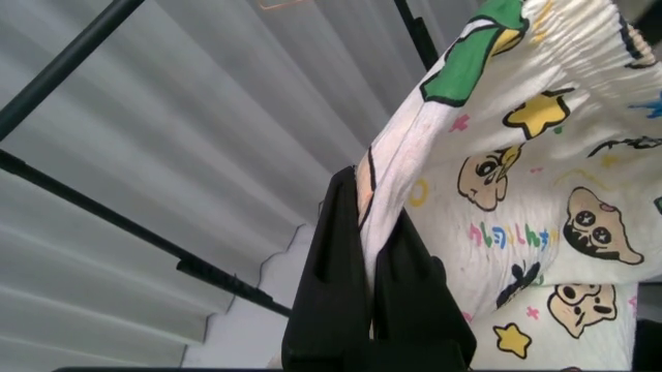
measured depth of the spot at (x=141, y=122): 44.8 inches
the spot at (x=391, y=23) depth from viewpoint: 55.6 inches
direct distance the spot at (x=120, y=322)–the spot at (x=141, y=122): 32.5 inches
front-most of the spot at (x=192, y=259), the spot at (x=148, y=73): the spot at (x=192, y=259)
the spot at (x=120, y=322) distance from viewpoint: 53.3 inches
lens-to-spot at (x=263, y=312) distance: 59.4 inches
the spot at (x=54, y=290) range from camera: 46.7 inches
distance from the spot at (x=192, y=259) to the spot at (x=54, y=290): 33.1 inches
